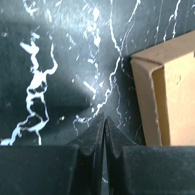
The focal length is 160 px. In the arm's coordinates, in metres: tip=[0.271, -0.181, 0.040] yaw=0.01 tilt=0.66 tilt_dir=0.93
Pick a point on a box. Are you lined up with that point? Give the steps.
Box: at (190, 89)
Going straight down, the gripper lands at: (94, 108)
Error right in the image ≈ 0.071 m
Error up in the image ≈ 0.027 m
Image right, in the arm's axes = (cos(yaw), sin(yaw)) = (cos(0.01), sin(0.01)) = (1.000, 0.010)
Image up, in the arm's axes = (-sin(yaw), cos(yaw)) = (-0.010, 1.000)
Move = error right · image right + error up · image up = 0.071 · (1.000, 0.010) + 0.027 · (-0.010, 1.000) = (0.071, 0.028) m
New position = tip + move = (0.271, -0.181) + (0.071, 0.028) = (0.342, -0.153) m
Length of the move = √(0.071² + 0.028²) = 0.076 m
Lined up (within 0.02 m)? 0.076 ≥ 0.02, so no
